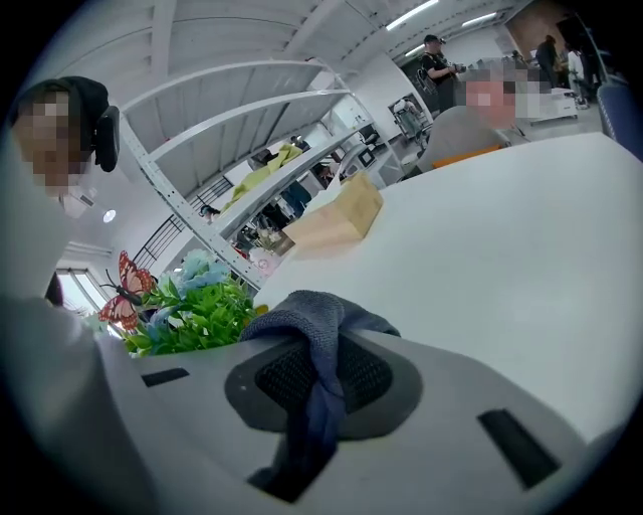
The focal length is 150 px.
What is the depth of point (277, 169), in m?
0.704
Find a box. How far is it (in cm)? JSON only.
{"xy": [347, 217], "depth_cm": 23.0}
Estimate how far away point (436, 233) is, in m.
0.152
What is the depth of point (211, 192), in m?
5.539
